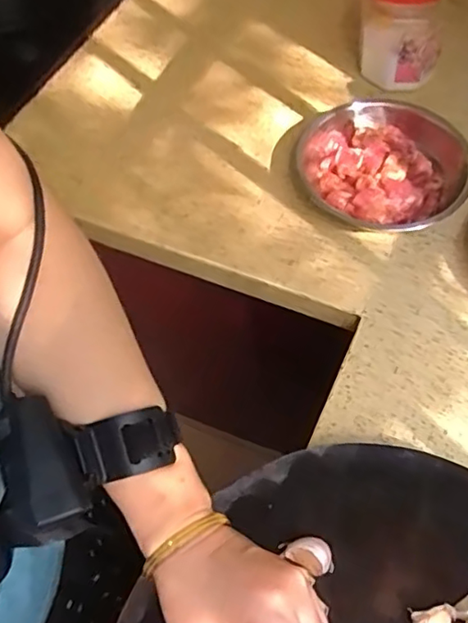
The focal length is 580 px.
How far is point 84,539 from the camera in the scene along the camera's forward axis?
0.47 m

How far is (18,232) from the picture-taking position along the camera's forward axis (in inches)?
13.31

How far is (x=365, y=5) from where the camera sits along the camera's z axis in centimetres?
73.5

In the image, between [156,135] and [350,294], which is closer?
[350,294]

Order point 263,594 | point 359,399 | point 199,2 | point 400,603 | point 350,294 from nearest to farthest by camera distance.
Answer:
point 263,594
point 400,603
point 359,399
point 350,294
point 199,2

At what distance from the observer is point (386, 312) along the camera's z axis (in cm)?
58.7

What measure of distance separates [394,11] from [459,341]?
1.308 feet

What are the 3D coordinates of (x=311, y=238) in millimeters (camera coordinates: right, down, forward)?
(90, -77, 651)

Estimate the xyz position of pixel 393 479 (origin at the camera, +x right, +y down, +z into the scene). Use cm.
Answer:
(12.9, 13.7, 43.9)

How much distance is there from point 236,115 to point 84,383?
1.683 ft

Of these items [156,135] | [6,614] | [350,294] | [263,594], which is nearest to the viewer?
[263,594]

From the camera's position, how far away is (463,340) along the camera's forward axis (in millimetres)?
560

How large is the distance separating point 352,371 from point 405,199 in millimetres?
217

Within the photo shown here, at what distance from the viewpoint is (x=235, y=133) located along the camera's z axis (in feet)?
2.47

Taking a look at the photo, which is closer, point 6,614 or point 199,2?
point 6,614

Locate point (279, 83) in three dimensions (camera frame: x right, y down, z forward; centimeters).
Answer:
(6.7, -29.1, 80.0)

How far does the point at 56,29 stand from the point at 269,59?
0.952 ft

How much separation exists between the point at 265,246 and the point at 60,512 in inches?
15.89

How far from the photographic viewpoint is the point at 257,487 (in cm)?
46.0

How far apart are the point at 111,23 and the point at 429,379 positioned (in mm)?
696

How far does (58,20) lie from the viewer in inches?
35.09

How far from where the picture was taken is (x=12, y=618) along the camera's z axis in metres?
0.36
